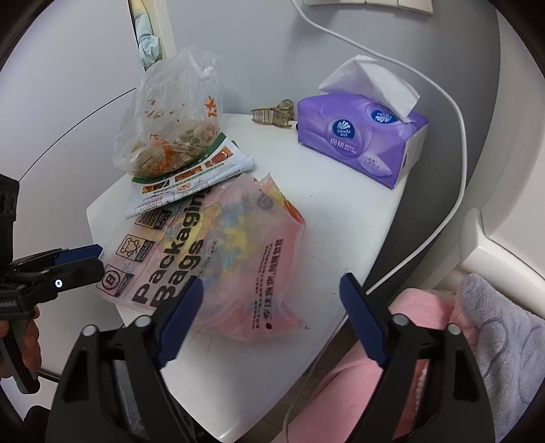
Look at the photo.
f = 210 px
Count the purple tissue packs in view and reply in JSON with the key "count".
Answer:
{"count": 1}
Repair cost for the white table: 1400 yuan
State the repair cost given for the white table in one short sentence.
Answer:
The repair cost given for the white table is 1400 yuan.
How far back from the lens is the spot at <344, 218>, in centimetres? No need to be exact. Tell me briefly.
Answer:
17 centimetres or so.
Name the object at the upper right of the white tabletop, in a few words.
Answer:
A purple pack of tissues.
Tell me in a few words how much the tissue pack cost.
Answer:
Can't tell from the photo.
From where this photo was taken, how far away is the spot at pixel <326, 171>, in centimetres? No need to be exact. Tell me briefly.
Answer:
21 centimetres or so.
